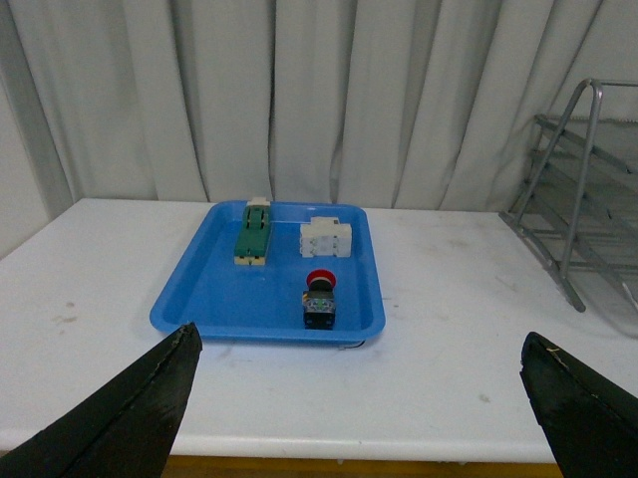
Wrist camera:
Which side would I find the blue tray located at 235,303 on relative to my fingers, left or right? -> Hmm, left.
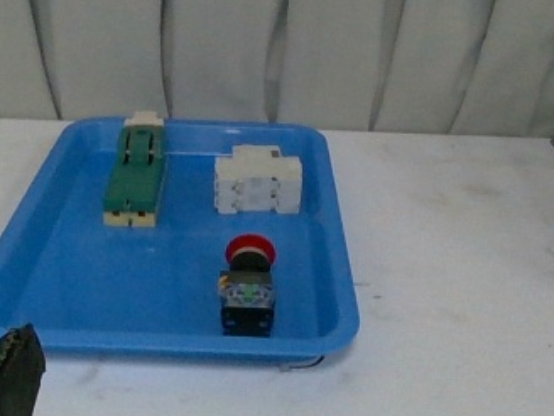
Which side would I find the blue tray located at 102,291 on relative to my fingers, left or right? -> Hmm, left.
